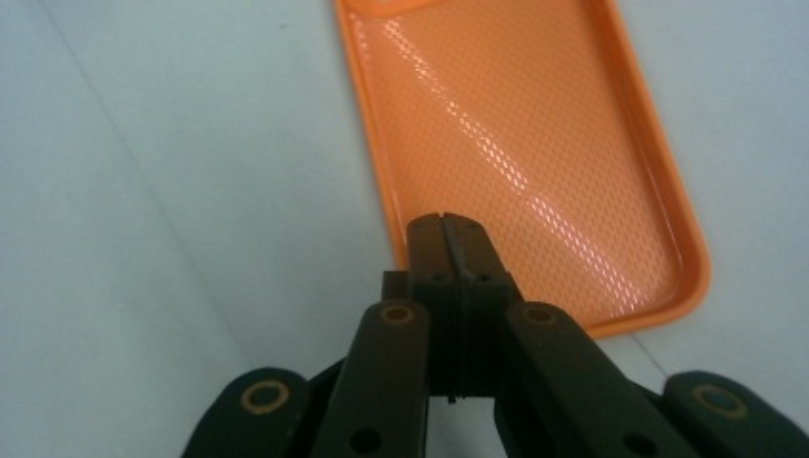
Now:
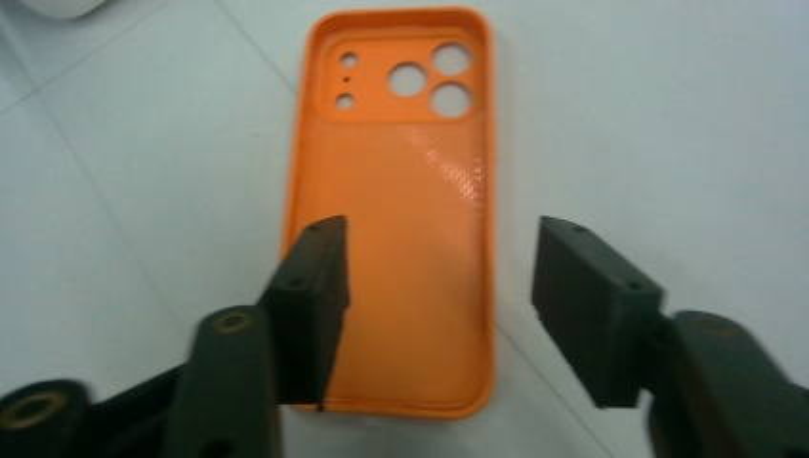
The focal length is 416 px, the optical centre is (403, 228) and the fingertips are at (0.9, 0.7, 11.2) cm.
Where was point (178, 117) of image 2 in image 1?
[189, 6]
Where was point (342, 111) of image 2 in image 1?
[387, 4]
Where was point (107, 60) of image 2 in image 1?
out of view
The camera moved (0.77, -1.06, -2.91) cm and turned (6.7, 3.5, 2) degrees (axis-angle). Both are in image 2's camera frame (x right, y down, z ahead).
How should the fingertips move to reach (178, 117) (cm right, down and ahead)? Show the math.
In image 1: (189, 6)
Lens distortion: small
Corrected for the turn = (189, 6) rotated by (-6.7, -3.5, -2) degrees = (161, 67)
Disparity in y = 67 − 117 = -50 px
Pixels from centre = 67 − 228 = -161 px
Depth = (focal length × move down − pixels from centre × move ahead) ÷ disparity = (416 × (-1.06) − (-161) × (-2.91)) ÷ (-50) = (-440.96 − 468.51) ÷ (-50) = -909.47 ÷ (-50) = 18.2 cm
Right of the camera = (x − centre x) × depth ÷ focal length = (178 − 403) × 18.2 ÷ 416 = -9.8 cm
Down from the camera = (y − centre y) × depth ÷ focal length = (117 − 228) × 18.2 ÷ 416 = -4.9 cm
Offset = (right, down, depth) − fingertips = (-9.8, -4.9, 18.2) − (0.9, 0.7, 11.2) = (-10.7, -5.6, 7.0) cm
Would the fingertips close on that exact spot? no
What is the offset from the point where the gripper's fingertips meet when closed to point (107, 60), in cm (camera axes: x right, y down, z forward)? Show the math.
In image 1: out of view, so can't triangulate
Depth ≈ 19.4 cm
Right of the camera ≈ -14.0 cm
Down from the camera ≈ -7.9 cm
Offset = (right, down, depth) − fingertips = (-14.0, -7.9, 19.4) − (0.9, 0.7, 11.2) = (-14.9, -8.6, 8.2) cm
Would the fingertips close on that exact spot? no
